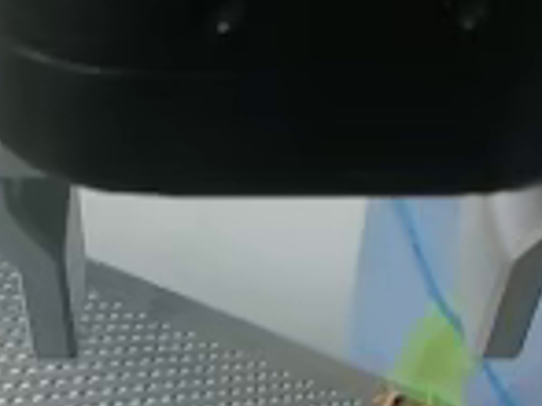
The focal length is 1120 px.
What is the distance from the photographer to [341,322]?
1.290 m

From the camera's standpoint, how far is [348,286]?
1.276 meters

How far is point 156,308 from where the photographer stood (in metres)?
0.860

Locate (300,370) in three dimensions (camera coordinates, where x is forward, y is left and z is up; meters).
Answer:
(0.869, -0.023, -0.131)

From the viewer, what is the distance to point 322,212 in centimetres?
126.5

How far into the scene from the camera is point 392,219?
1.276 metres

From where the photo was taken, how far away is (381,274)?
3.992ft

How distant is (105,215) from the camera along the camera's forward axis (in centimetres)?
127.4

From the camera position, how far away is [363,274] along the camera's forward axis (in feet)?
3.990

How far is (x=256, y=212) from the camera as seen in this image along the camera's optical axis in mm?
1267
